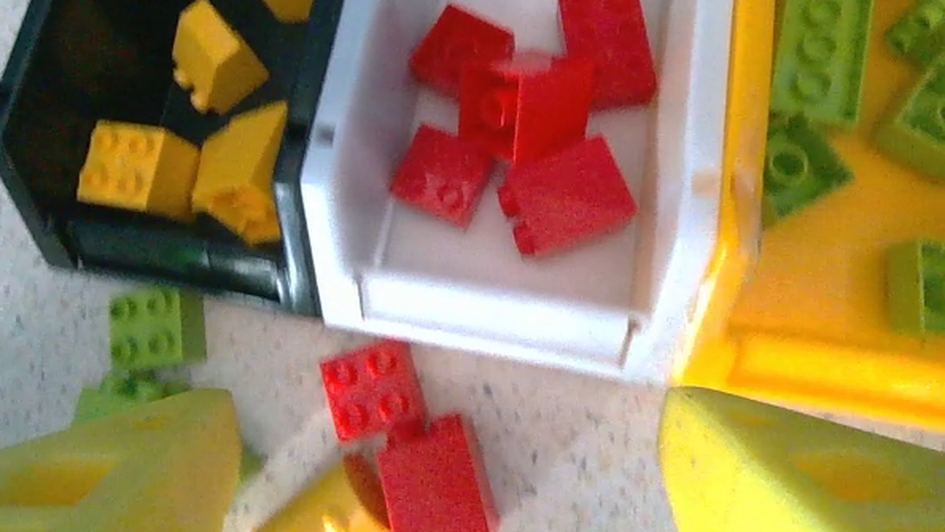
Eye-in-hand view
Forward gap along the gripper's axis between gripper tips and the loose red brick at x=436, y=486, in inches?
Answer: 2.9
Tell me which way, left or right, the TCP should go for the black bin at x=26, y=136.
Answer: left
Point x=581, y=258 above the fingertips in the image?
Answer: yes
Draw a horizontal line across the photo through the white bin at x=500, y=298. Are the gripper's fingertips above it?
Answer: no
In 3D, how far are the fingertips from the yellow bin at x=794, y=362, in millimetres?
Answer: 143
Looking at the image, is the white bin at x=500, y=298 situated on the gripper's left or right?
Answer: right
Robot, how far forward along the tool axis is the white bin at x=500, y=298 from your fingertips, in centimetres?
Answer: 10.0
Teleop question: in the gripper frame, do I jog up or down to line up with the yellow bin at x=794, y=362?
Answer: down
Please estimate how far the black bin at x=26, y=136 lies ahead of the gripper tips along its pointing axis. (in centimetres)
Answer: 13.9
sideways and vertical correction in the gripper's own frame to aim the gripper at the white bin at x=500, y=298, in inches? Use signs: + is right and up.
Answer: 0.7, -2.0
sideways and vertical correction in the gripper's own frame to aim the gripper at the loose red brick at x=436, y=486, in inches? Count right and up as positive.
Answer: -0.1, -4.2
